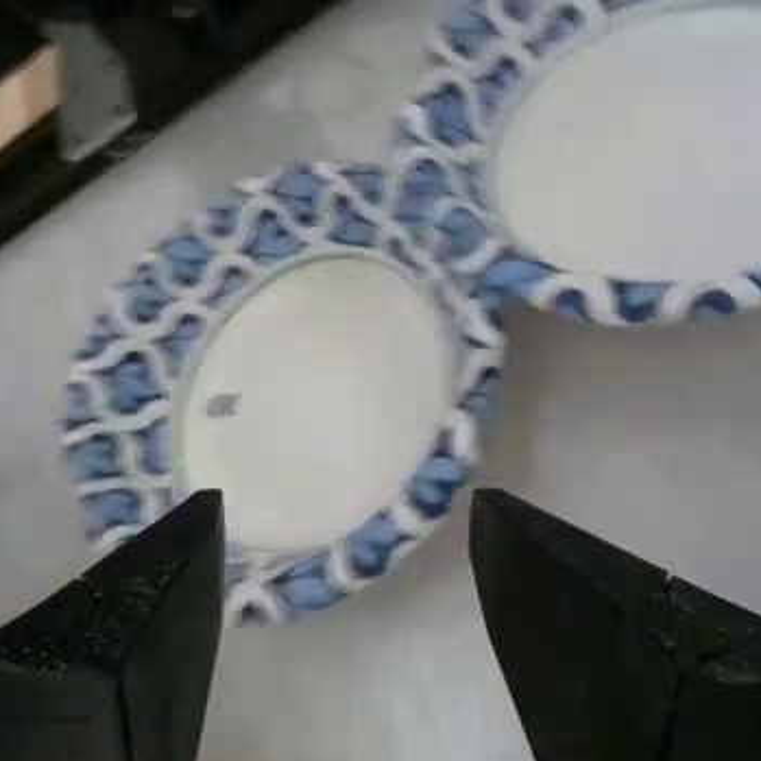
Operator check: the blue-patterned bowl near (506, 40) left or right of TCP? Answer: right
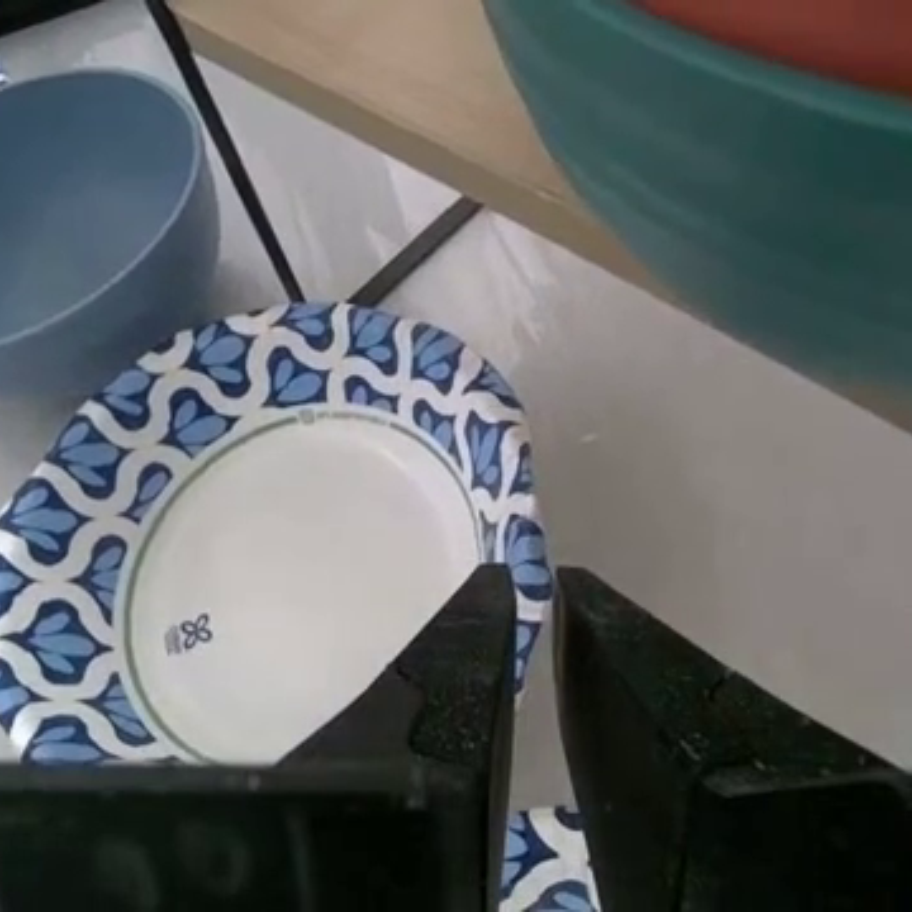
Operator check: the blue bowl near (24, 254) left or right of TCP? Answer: left
